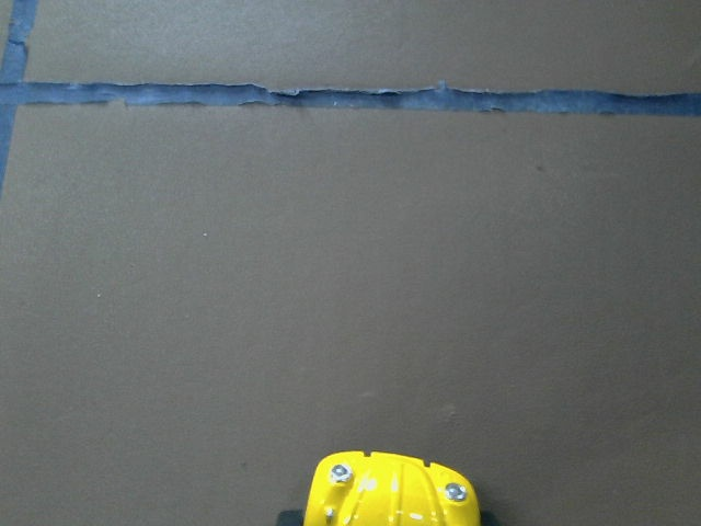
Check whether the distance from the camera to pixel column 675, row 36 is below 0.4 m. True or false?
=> true
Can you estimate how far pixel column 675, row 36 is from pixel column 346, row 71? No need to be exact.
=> approx. 0.13 m
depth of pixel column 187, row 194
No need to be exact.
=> approx. 0.19 m
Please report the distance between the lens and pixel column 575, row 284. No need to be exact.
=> approx. 0.18 m
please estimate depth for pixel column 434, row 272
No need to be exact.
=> approx. 0.18 m
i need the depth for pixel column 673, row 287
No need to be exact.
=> approx. 0.17 m
